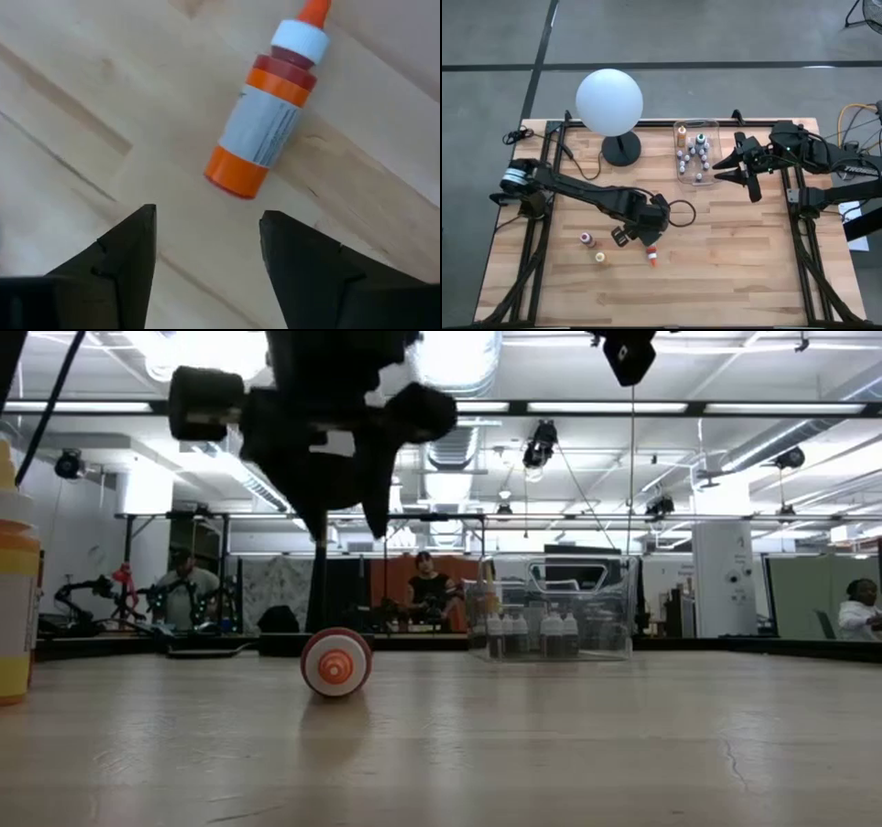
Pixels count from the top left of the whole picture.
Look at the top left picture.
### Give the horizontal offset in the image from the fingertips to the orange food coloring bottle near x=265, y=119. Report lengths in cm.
right 3.2 cm

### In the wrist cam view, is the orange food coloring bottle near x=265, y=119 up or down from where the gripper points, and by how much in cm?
up 2.6 cm

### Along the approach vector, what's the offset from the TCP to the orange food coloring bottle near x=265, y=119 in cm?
roughly 5.8 cm

